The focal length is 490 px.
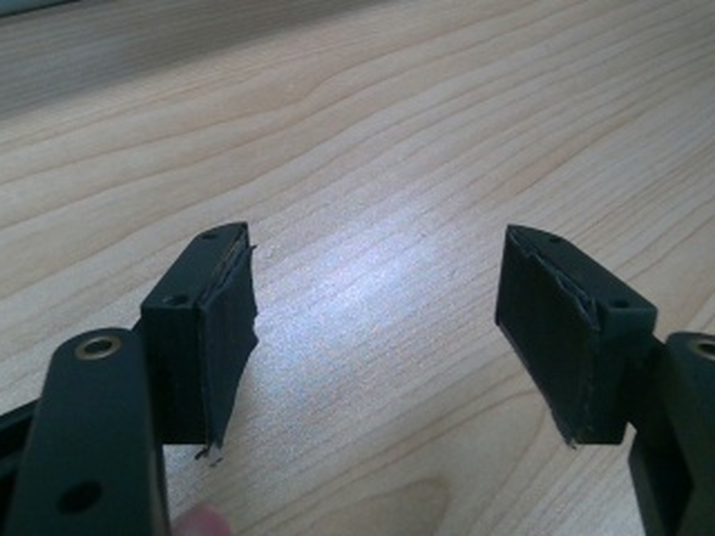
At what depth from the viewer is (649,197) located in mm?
181

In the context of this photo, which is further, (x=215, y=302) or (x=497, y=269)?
(x=497, y=269)

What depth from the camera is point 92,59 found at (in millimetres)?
159

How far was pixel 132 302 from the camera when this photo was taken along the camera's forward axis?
123 mm

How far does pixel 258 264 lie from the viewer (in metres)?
0.136

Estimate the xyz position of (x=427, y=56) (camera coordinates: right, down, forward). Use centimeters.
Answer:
(2.8, -8.5, 19.5)

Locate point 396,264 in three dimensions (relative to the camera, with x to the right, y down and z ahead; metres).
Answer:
(0.012, -0.001, 0.145)

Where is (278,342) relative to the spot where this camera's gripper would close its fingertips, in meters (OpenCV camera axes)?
(-0.028, 0.018, 0.015)

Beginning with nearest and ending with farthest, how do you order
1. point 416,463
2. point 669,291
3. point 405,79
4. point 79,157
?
point 416,463
point 79,157
point 669,291
point 405,79

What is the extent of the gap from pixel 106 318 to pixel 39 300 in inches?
0.67

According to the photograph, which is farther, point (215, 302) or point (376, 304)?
point (376, 304)

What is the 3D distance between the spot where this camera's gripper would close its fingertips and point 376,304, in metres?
0.027

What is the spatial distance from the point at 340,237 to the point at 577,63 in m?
0.146

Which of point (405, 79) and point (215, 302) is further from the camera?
point (405, 79)

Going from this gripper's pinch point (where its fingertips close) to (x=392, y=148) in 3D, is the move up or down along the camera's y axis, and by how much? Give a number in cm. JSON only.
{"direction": "up", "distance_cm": 4.3}

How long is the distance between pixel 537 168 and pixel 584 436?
0.385 ft

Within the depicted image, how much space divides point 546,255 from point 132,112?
0.431 ft

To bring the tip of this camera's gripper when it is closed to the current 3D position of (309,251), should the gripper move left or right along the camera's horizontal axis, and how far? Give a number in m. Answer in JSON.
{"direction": "left", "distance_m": 0.021}

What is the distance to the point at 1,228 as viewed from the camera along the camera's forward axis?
125 millimetres

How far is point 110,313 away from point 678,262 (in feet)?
0.591

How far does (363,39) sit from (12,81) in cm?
12.3

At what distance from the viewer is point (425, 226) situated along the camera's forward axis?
0.154 metres

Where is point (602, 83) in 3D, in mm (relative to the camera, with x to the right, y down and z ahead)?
(105, -79, 210)

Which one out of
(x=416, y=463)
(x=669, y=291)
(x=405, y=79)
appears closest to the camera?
(x=416, y=463)

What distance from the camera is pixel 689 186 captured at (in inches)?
7.45

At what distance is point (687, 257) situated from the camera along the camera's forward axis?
0.171 m

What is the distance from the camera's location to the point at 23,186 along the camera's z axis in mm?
132
